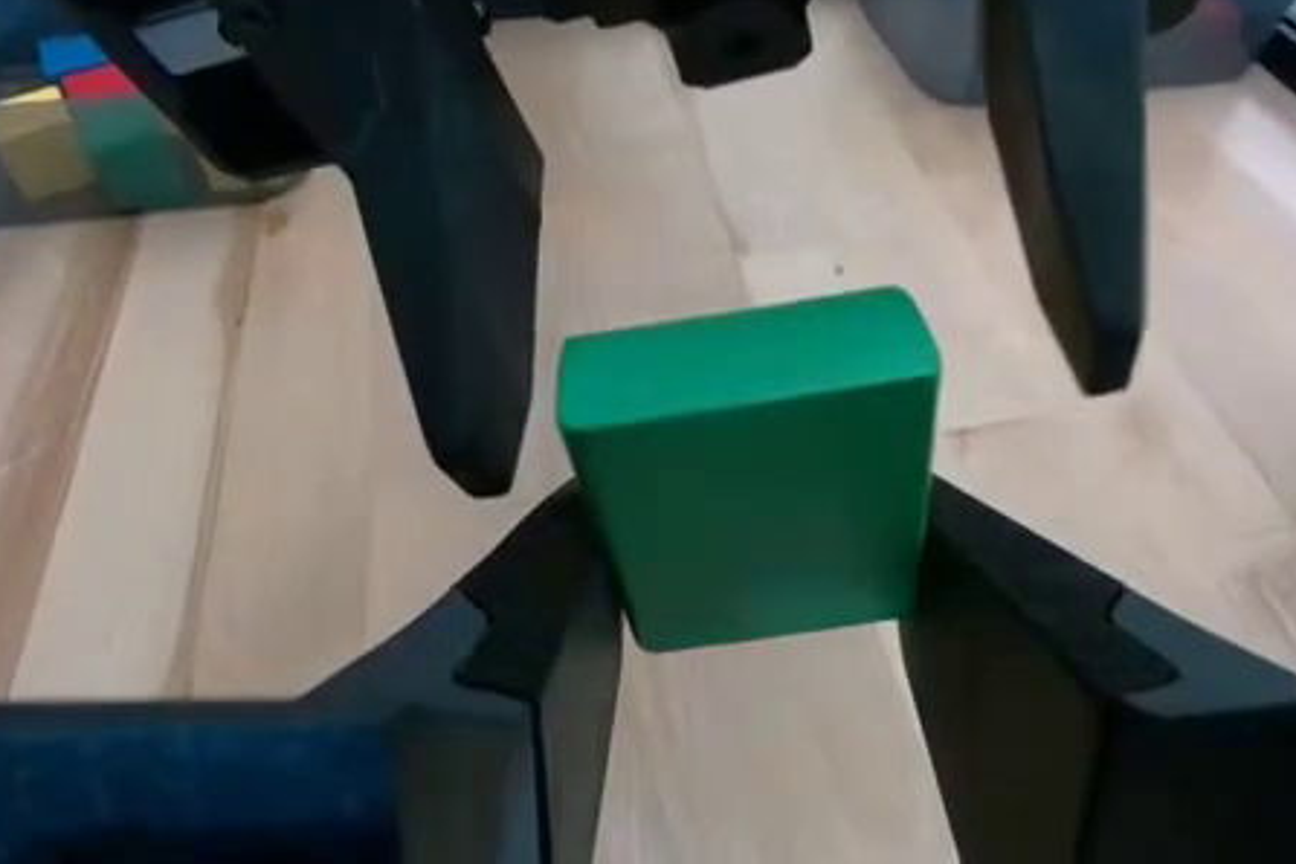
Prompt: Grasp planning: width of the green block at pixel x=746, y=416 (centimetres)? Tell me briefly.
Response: Maybe 3 cm.

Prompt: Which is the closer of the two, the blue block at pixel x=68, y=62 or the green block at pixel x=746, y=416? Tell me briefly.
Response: Should be the green block.

